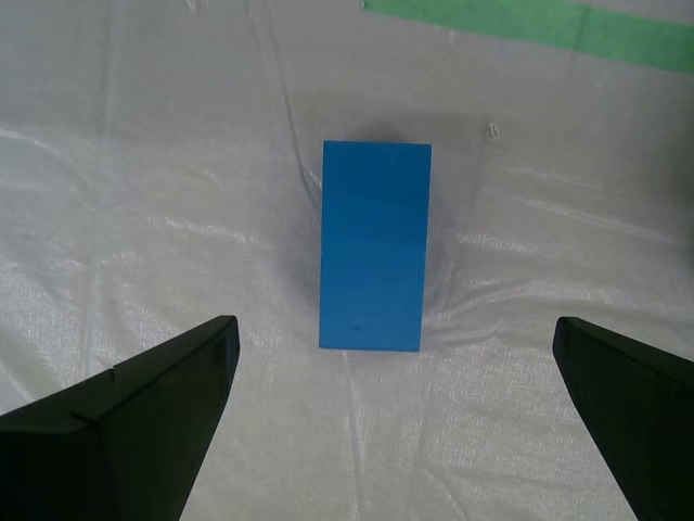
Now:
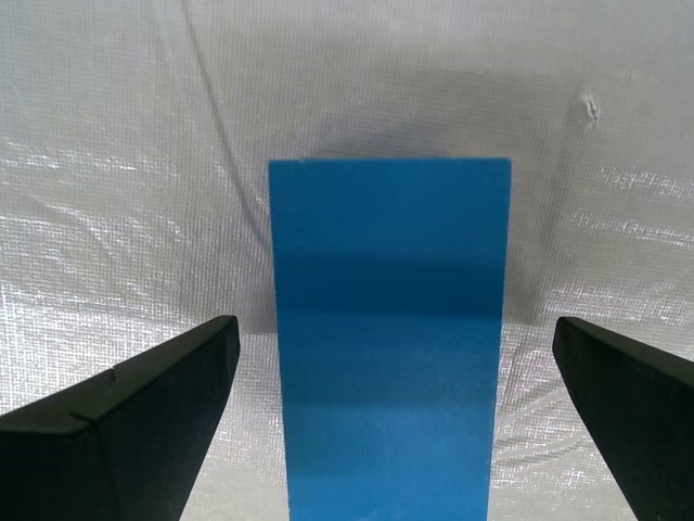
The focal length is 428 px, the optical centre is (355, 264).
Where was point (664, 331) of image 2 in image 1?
[543, 262]
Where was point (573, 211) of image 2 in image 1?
[486, 187]
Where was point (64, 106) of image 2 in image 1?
[212, 118]
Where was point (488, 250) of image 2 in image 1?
[420, 186]
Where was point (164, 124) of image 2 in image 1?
[263, 129]
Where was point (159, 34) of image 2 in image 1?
[266, 83]
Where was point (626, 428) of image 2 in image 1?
on the gripper
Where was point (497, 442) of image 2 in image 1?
[442, 328]
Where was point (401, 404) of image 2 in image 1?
[378, 261]
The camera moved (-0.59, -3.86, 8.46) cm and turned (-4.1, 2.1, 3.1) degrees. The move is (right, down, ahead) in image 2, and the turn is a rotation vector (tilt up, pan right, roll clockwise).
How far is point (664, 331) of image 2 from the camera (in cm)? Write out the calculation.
Same point in image 1: (543, 262)
Lens distortion: small
Corrected for the turn = (543, 262) rotated by (4.1, -2.1, -3.1) degrees = (524, 222)
Shift in x = 524 − 664 = -140 px
Pixels from centre = 524 − 355 = 169 px
Depth = (focal length × move right − pixels from centre × move ahead) ÷ shift = (428 × (-0.59) − 169 × 8.46) ÷ (-140) = (-252.52 − 1429.74) ÷ (-140) = -1682.26 ÷ (-140) = 12.0 cm
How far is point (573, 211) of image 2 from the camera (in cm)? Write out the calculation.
Same point in image 1: (486, 187)
Lens distortion: small
Corrected for the turn = (486, 187) rotated by (4.1, -2.1, -3.1) degrees = (466, 149)
Shift in x = 466 − 573 = -107 px
Pixels from centre = 466 − 355 = 111 px
Depth = (focal length × move right − pixels from centre × move ahead) ÷ shift = (428 × (-0.59) − 111 × 8.46) ÷ (-107) = (-252.52 − 939.06) ÷ (-107) = -1191.58 ÷ (-107) = 11.1 cm
